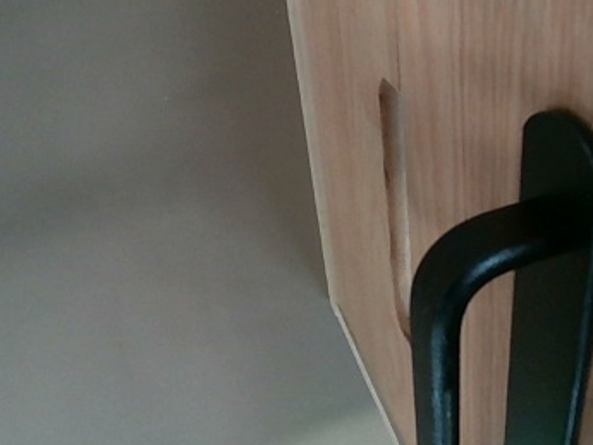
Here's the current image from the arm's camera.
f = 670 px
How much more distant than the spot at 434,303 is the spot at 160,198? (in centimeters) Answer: Around 27.0 centimetres, I think.
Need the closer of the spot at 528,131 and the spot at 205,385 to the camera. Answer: That's the spot at 528,131.
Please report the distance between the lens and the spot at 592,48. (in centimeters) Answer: Around 11.5 centimetres.
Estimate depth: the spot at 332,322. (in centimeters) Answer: Roughly 49.0 centimetres from the viewpoint.
